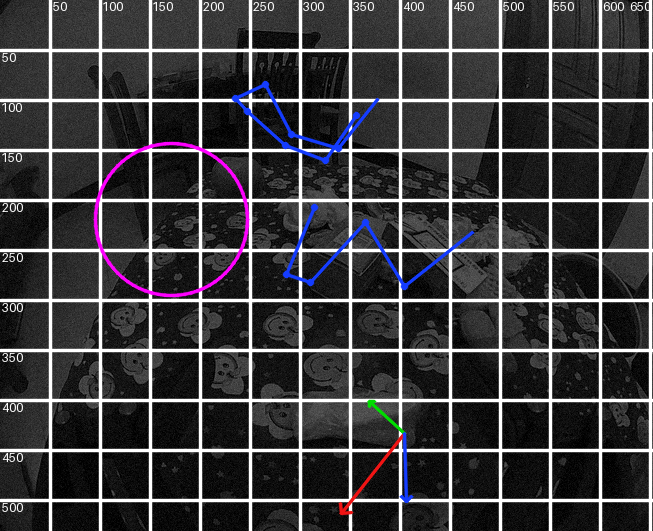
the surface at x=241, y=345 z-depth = 19.5 centimetres
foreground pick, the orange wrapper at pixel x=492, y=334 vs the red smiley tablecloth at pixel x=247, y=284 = The orange wrapper
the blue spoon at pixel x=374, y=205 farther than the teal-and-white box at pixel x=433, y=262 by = 15.0 centimetres
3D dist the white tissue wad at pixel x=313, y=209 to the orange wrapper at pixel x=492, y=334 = 21.5 centimetres
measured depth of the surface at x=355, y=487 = 11.9 centimetres
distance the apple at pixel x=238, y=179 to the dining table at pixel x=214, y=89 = 91.3 centimetres
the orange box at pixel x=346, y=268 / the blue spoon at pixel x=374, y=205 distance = 17.8 centimetres
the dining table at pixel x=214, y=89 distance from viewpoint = 92.8 centimetres
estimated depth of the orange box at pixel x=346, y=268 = 20.0 centimetres
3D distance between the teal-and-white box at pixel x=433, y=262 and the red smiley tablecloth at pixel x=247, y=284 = 16.0 centimetres
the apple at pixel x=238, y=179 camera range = 35.2 centimetres
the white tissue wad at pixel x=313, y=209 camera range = 29.8 centimetres
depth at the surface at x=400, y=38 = 139.2 centimetres
